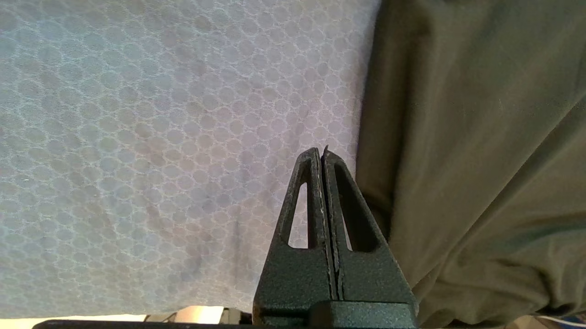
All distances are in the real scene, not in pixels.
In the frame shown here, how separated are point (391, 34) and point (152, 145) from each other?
0.122 meters

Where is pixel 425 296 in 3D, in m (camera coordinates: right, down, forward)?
(0.101, 0.098, 0.225)

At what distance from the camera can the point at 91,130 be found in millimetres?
122

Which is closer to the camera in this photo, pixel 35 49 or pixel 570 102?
pixel 35 49

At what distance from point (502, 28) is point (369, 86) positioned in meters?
0.077

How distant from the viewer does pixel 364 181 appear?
0.165 metres

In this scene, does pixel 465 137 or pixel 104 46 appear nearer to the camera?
pixel 104 46

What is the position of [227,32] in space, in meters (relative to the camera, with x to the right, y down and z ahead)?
(-0.028, -0.059, 0.127)

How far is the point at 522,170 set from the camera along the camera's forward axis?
0.606 ft

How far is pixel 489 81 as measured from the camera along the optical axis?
0.157m

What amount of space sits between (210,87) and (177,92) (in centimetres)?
1.4

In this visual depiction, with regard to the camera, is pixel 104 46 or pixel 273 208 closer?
pixel 104 46

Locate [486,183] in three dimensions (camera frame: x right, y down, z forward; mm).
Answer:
(114, 8, 173)

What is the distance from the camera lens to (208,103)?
133 mm

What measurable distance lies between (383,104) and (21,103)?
0.155 meters

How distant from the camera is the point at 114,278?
15.8cm

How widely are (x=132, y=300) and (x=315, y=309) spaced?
15.2cm

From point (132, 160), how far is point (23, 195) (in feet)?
0.157

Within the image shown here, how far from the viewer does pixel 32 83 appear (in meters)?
0.112

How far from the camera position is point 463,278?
0.224 meters

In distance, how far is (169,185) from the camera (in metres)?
0.140
